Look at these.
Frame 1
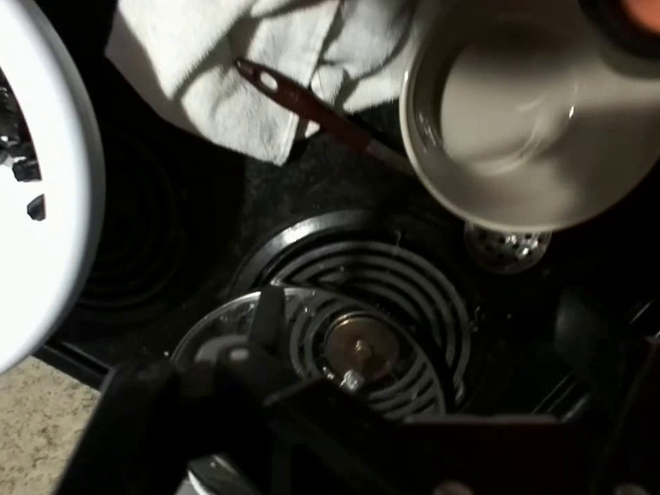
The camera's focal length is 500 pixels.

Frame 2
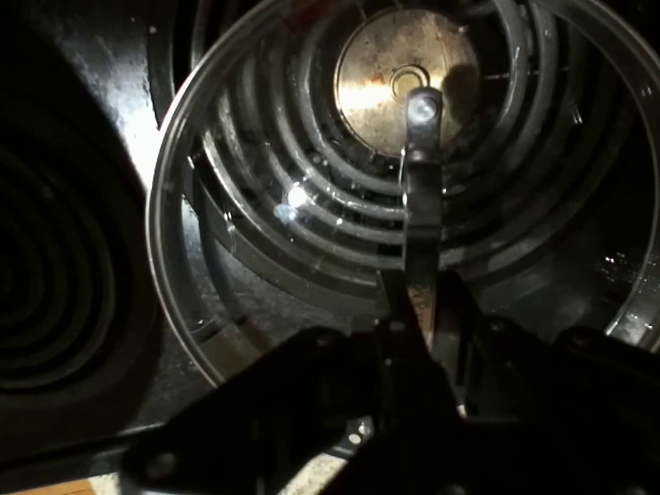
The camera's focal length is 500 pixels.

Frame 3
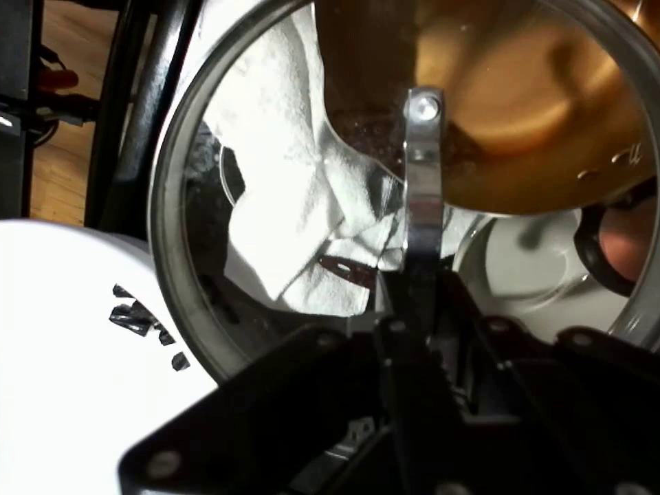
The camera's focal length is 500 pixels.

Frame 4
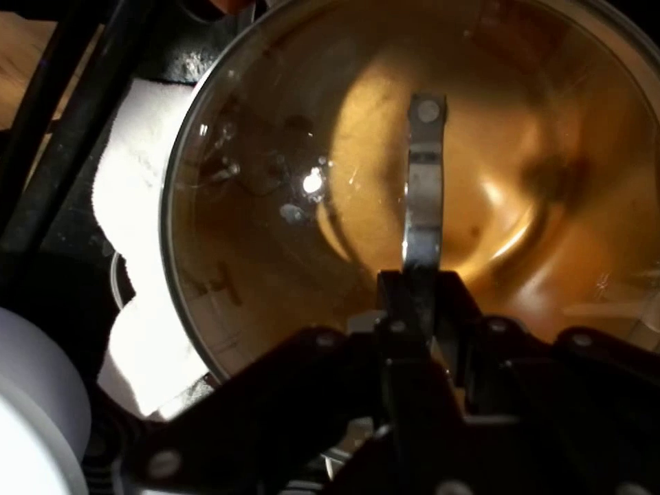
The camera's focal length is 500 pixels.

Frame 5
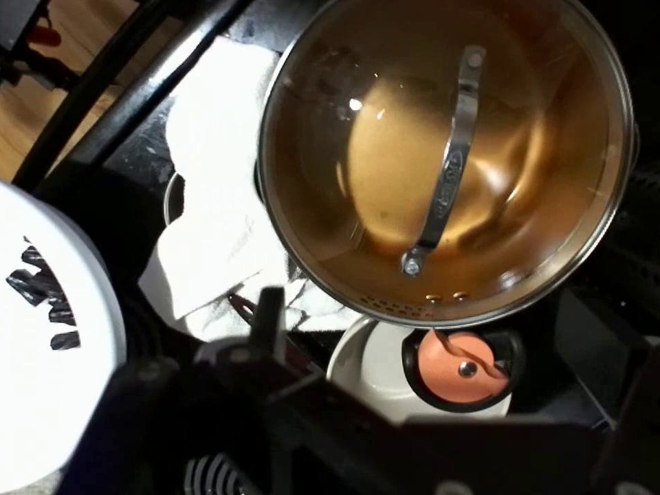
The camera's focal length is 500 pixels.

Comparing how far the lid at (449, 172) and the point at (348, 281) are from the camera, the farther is the point at (348, 281).
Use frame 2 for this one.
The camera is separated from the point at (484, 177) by 0.231 m.
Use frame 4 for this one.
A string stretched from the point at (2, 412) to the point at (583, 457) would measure 0.327 m.
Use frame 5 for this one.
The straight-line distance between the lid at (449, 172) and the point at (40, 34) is 0.568 m.
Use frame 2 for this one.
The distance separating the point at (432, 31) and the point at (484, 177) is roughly 0.067 m.
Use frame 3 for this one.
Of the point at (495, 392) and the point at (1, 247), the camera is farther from the point at (1, 247).
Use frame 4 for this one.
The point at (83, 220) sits 0.401 m from the camera.
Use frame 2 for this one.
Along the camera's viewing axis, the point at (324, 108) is 0.224 m out.
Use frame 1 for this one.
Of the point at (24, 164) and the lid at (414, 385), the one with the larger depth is the lid at (414, 385).
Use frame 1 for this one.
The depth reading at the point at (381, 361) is 0.421 m.
